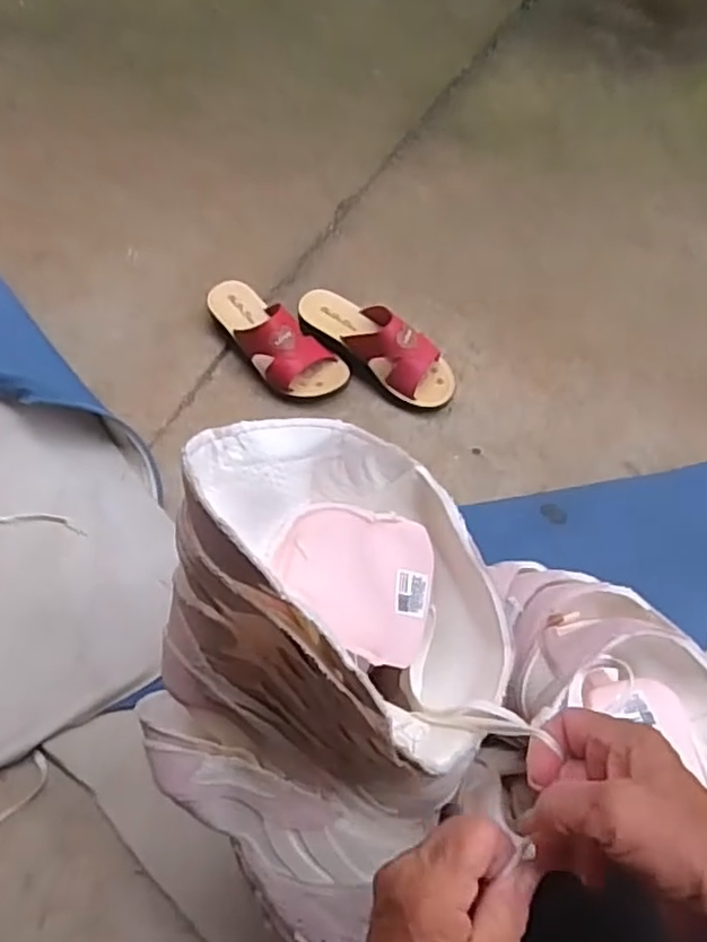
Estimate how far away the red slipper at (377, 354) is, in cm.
91.5
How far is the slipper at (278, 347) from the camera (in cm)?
92.8
